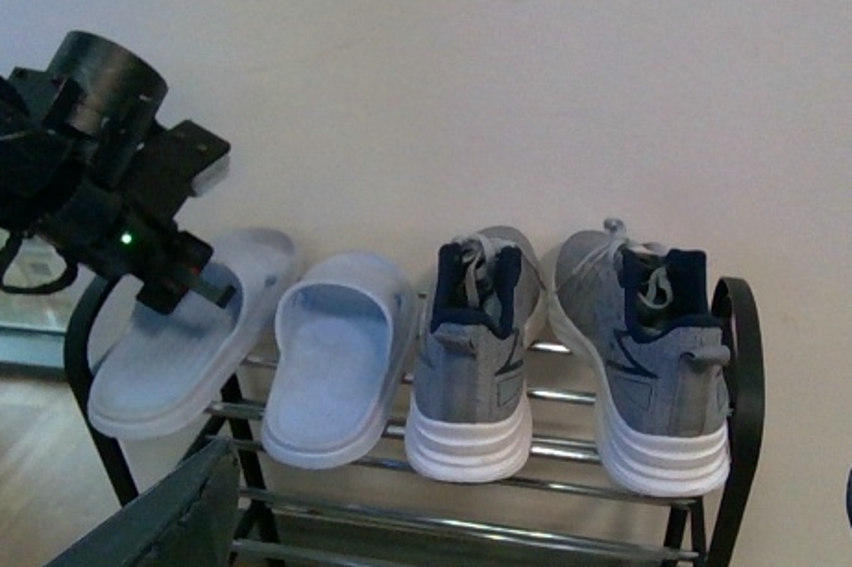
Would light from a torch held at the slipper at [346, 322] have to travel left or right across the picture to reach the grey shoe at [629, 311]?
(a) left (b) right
(b) right
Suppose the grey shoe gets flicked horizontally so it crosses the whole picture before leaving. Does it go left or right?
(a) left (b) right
(a) left
